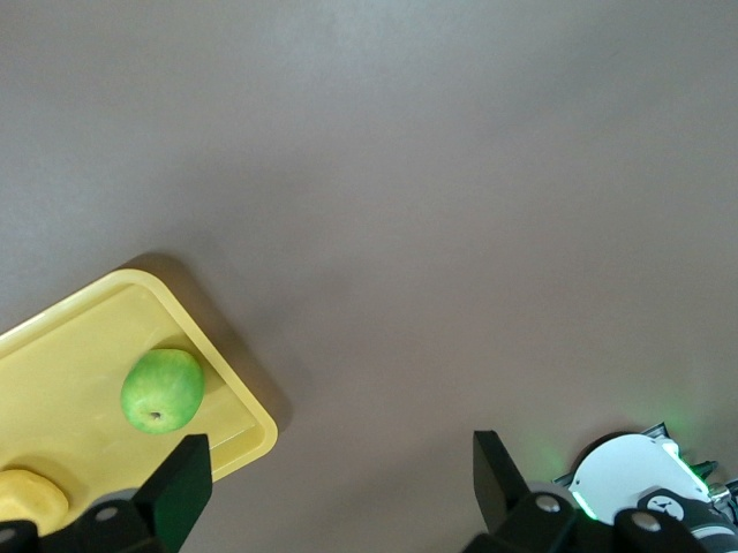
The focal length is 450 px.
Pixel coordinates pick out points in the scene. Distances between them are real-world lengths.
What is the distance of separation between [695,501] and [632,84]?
517mm

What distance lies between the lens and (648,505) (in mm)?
552

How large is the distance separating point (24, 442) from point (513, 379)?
22.73 inches

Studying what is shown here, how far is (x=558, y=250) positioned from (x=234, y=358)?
392mm

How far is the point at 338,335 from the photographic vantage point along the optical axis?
51.1 centimetres

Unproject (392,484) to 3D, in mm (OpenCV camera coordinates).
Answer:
(29, 284, 612)

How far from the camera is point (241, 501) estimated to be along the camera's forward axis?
0.579m

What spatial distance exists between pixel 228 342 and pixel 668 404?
62.3 cm

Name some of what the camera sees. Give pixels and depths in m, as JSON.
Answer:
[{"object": "tray", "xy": [69, 370], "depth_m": 0.465}, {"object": "potato", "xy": [29, 494], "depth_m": 0.484}, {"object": "apple", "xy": [162, 391], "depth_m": 0.421}]

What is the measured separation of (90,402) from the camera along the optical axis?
483 millimetres

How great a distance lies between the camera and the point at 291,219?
453 millimetres

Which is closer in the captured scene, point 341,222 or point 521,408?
point 341,222

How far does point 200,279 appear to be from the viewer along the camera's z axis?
45.9 cm

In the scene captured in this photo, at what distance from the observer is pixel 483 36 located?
41.9 cm

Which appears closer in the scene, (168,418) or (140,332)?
(168,418)

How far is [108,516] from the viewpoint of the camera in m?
0.101

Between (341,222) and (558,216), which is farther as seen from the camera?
(558,216)

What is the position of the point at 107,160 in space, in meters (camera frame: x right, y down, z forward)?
(-0.241, -0.107, 0.404)
